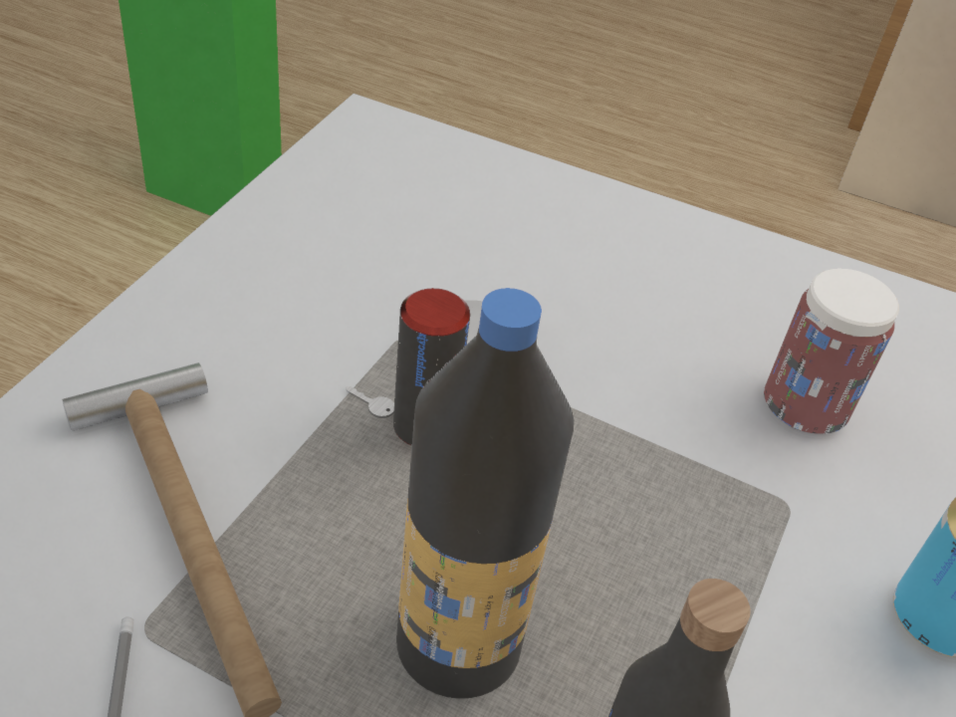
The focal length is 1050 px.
Which is nearer to the camera, would you say: the bottle at (481, 502) or the hammer at (185, 519)? Return JSON.
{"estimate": "bottle"}
Give the depth of the can at (425, 348) relative to the camera. Answer in m. Return JSON.
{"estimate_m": 0.779}
Tell me the distance from the camera to the key at (375, 403). Answer in m. Return JSON.
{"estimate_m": 0.888}
So how far away from us is point (437, 39) in this picture? Answer in m. Return JSON.
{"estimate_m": 2.802}
Checking: how far is point (81, 33) from my camera right now? Answer in m. Return JSON.
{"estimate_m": 2.640}
Nearer to camera: point (506, 577), or point (931, 632)? Return JSON.
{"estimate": "point (506, 577)"}
How distant is the bottle at (481, 502) from the key at (375, 403)? Answer in m. Return JSON.
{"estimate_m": 0.343}
